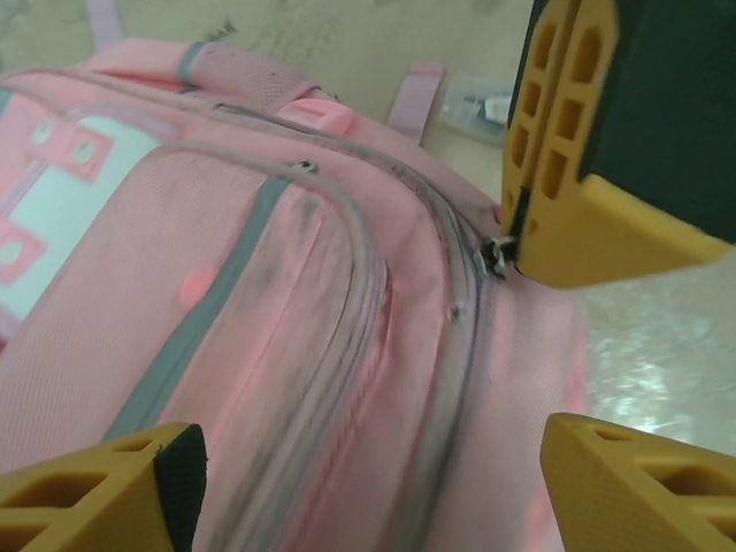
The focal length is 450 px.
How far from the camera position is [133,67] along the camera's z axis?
0.287 metres

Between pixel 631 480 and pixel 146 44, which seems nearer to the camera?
pixel 631 480

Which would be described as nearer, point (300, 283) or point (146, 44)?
point (300, 283)

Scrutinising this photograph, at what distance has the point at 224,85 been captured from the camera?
0.263m

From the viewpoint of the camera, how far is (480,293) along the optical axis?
0.430ft

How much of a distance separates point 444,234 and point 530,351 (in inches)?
1.74

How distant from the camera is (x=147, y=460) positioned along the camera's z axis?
7.4cm

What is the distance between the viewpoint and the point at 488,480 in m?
0.126

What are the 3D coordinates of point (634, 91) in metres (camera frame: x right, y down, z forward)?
(0.045, -0.030, 0.074)

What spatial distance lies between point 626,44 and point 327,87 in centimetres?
29.9

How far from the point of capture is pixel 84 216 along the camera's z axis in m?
0.210

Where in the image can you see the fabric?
[373,495]

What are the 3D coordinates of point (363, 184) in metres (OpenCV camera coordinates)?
(0.000, -0.031, 0.157)

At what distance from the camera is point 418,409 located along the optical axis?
0.123 m

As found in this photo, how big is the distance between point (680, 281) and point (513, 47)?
8.26 inches

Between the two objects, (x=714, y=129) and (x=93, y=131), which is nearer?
(x=714, y=129)

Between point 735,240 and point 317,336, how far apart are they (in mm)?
98

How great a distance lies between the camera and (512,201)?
12.3 centimetres
